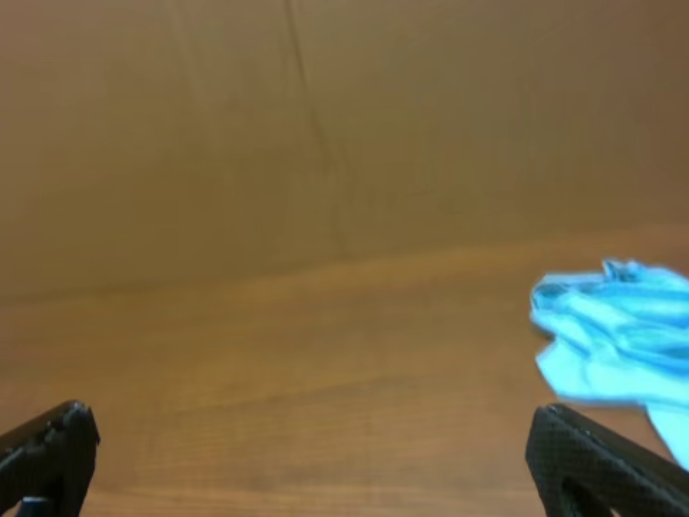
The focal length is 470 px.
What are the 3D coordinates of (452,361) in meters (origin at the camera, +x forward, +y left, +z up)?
(0.458, -0.104, -0.099)

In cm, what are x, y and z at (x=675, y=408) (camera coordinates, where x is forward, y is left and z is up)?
(36.0, -24.4, -11.1)

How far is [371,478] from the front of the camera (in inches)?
14.13

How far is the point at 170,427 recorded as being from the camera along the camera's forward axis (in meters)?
0.448

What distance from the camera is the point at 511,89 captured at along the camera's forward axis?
0.555 m

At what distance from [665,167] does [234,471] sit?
58.9cm

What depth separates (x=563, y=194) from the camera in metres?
0.609

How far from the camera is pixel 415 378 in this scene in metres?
0.445

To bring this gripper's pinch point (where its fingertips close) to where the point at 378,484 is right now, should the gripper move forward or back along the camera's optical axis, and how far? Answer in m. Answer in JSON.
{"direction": "forward", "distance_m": 0.258}

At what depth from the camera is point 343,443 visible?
39.3cm

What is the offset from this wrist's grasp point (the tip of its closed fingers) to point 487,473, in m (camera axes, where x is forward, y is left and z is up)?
(0.251, -0.110, -0.122)

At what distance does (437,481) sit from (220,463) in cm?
18.3

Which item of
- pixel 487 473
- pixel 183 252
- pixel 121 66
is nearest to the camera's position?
pixel 487 473

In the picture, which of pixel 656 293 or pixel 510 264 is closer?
pixel 656 293

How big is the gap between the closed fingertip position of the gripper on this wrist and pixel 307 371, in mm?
400

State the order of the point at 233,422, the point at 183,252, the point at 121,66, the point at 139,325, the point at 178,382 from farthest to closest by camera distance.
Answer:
the point at 183,252 → the point at 139,325 → the point at 121,66 → the point at 178,382 → the point at 233,422

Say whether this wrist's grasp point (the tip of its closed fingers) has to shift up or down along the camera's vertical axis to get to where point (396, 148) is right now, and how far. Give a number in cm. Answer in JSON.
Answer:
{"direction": "up", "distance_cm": 17.5}

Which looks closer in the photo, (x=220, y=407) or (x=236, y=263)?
(x=220, y=407)

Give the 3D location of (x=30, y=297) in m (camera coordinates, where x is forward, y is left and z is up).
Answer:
(0.798, 0.566, -0.071)

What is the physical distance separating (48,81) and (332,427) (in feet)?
1.912

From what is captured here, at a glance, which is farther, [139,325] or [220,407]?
[139,325]

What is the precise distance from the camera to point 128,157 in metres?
0.644

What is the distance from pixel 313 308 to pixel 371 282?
0.085m

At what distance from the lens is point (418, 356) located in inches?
18.54

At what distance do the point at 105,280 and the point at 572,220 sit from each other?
0.716m

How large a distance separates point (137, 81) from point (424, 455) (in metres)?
0.557

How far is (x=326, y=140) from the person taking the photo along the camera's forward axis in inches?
23.83
